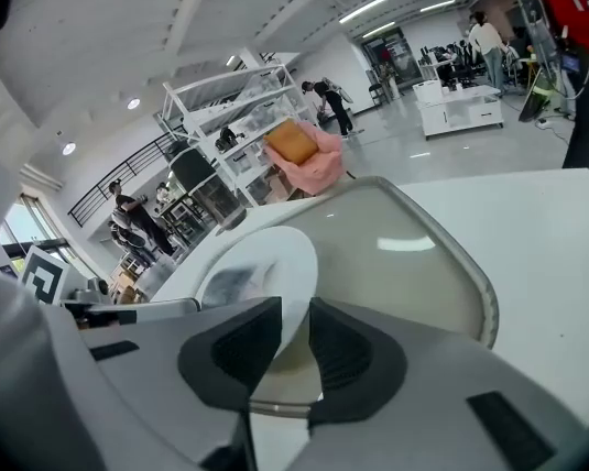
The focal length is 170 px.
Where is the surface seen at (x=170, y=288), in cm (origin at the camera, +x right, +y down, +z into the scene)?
(-33.3, 15.1, 38.4)

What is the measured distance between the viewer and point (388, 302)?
0.109 metres

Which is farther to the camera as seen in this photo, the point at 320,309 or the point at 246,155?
the point at 246,155

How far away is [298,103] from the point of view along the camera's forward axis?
92.56 inches

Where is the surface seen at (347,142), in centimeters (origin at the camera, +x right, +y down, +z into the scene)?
(108.9, -189.2, 299.1)

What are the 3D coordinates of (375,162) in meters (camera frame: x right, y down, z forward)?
(1.037, -0.912, 1.846)

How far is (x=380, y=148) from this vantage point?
203.5 centimetres

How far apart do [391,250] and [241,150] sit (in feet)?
6.365

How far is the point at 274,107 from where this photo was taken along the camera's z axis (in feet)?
6.146

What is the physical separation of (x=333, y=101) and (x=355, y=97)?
2260 millimetres

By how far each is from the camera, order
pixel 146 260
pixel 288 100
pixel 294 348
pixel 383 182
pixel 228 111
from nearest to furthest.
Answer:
pixel 294 348 < pixel 383 182 < pixel 228 111 < pixel 288 100 < pixel 146 260

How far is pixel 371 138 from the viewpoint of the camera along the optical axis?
97.50 inches

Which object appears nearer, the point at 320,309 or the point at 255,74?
the point at 320,309

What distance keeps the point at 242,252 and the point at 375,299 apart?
5.64 inches

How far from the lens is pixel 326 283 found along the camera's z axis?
154 millimetres

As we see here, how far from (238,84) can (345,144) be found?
2225 mm

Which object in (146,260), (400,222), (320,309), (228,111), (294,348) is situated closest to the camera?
(320,309)

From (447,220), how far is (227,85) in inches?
105.01

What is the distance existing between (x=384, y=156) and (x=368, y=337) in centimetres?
232.2

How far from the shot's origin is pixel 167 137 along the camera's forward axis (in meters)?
4.887

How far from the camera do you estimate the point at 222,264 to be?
0.189m

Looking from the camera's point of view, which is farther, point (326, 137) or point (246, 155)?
point (246, 155)

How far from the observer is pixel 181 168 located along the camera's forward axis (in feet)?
1.042
